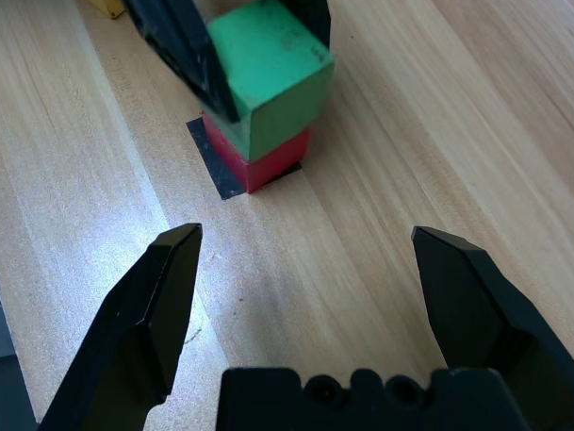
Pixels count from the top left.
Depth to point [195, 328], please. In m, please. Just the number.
0.187

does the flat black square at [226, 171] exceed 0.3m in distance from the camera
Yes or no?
no

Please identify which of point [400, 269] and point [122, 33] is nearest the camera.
point [400, 269]

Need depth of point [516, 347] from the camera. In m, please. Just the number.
0.080

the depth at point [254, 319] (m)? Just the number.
0.190

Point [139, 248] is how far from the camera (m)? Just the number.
0.196

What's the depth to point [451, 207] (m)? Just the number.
0.216

